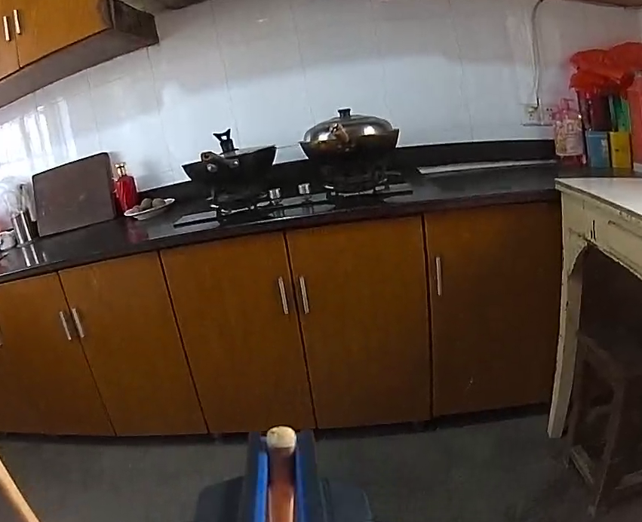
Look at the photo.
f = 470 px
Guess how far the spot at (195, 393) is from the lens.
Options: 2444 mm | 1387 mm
1387 mm
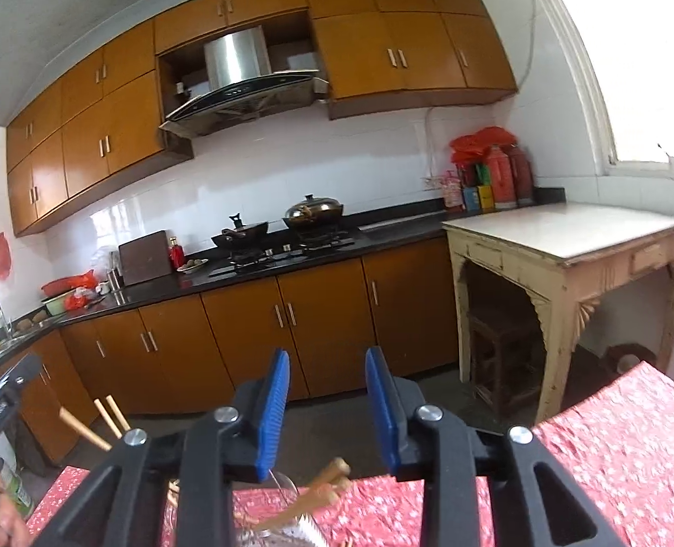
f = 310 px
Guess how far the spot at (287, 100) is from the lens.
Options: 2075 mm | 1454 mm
1454 mm
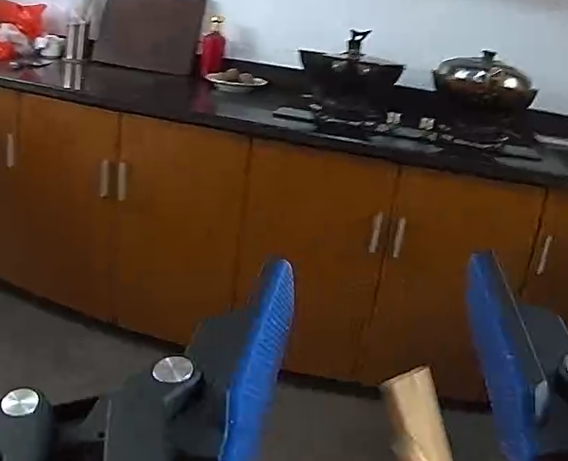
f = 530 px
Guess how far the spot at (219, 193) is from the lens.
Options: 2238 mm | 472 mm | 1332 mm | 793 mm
1332 mm
